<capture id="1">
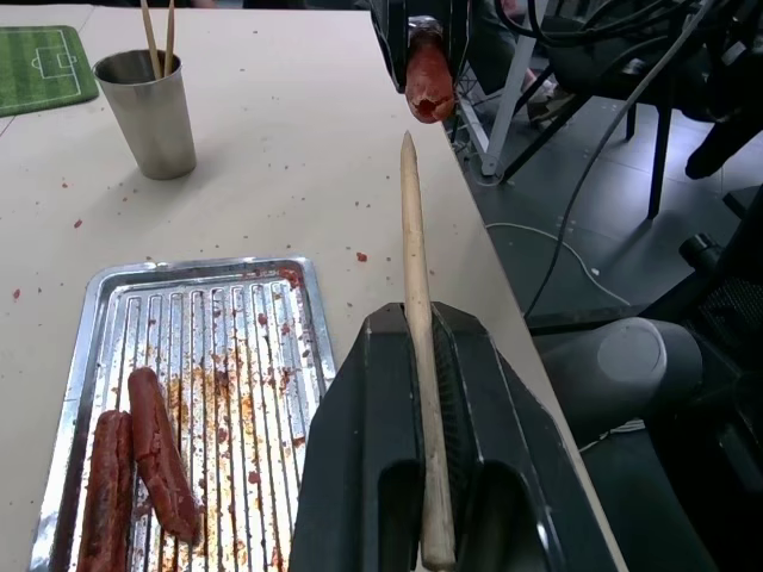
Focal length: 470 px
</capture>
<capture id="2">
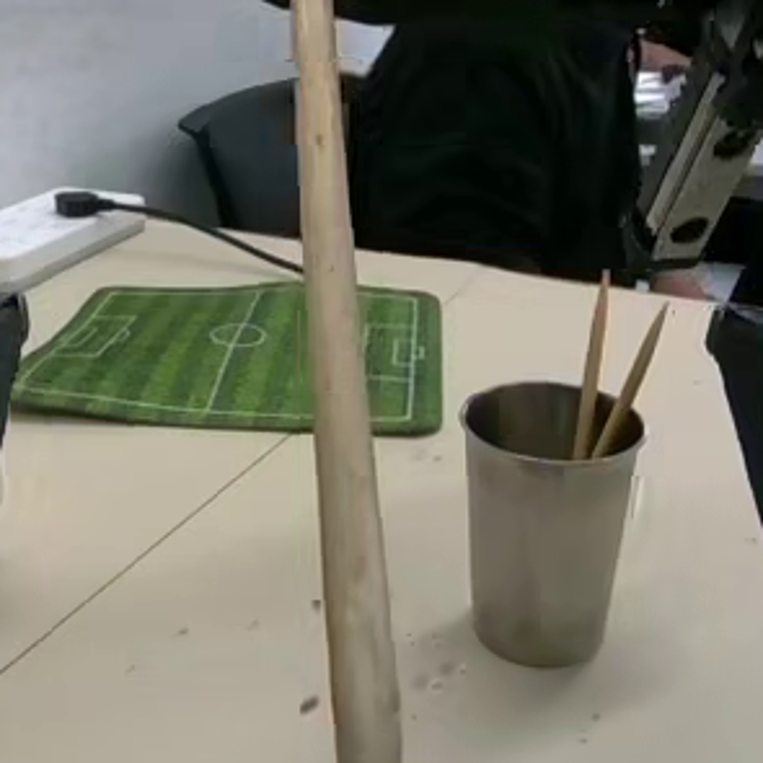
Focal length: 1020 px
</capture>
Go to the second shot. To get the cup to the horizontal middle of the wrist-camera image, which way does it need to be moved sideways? Left
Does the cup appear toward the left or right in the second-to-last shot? Left
